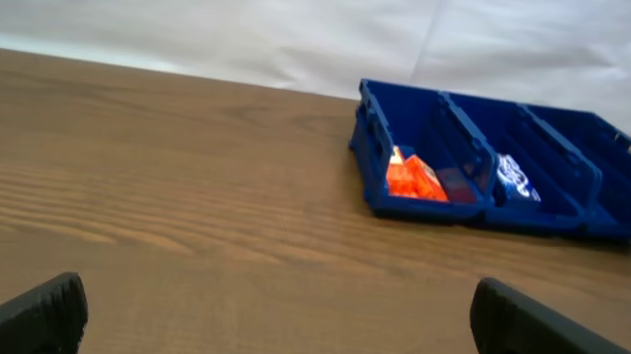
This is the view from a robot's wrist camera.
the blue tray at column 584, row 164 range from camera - 37 cm.
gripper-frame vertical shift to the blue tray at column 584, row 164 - Down 10 cm.
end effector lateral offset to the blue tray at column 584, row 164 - Right 27 cm.
